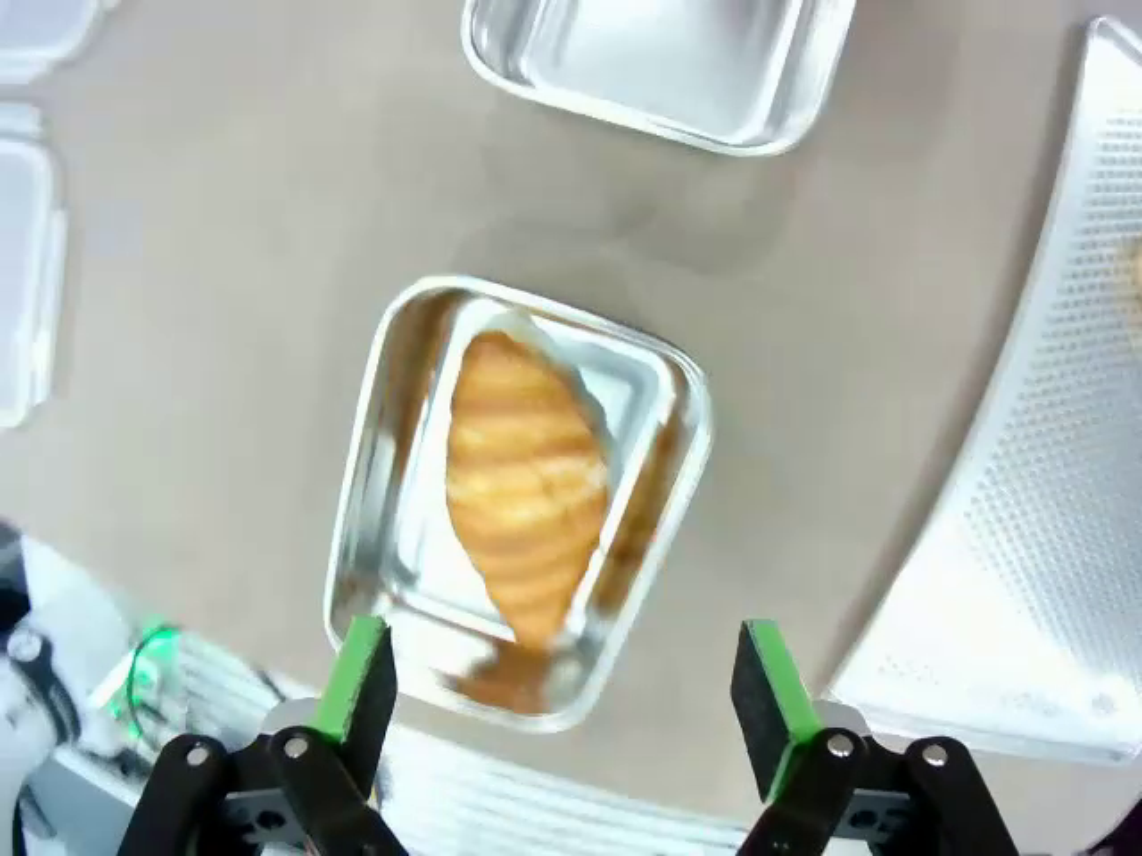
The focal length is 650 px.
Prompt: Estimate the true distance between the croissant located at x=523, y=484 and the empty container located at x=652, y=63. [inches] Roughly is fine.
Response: 7 in

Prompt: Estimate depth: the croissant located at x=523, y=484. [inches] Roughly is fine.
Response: 10 in

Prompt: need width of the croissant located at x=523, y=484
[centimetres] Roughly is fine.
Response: 7 cm

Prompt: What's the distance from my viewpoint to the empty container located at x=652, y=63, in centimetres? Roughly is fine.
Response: 23 cm

